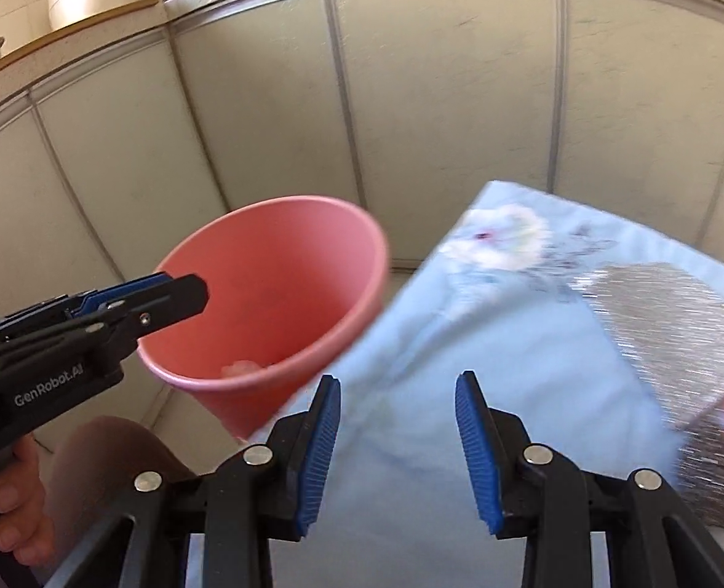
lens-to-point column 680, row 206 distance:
56.8 centimeters
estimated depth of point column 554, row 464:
6.6 centimeters
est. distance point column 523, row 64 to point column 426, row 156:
26.2 centimeters
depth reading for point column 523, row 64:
50.9 centimeters
